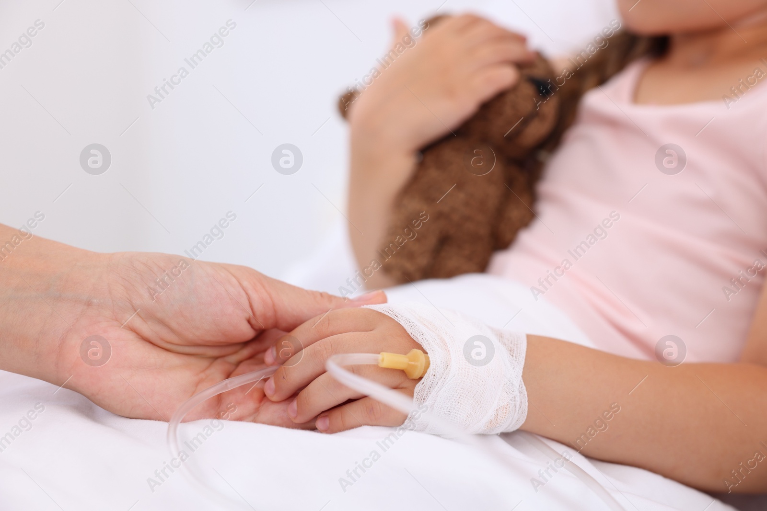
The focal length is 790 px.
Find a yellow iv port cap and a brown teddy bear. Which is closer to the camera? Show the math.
Yellow iv port cap: at (406, 362), depth ≈ 35.6 cm
Brown teddy bear: at (491, 168), depth ≈ 54.0 cm
Depths: 35.6 < 54.0
Closer to the camera: yellow iv port cap
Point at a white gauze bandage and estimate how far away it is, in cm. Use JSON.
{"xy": [466, 370], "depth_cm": 35.8}
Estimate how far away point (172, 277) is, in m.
0.383
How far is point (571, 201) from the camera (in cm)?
52.7
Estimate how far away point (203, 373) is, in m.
0.394
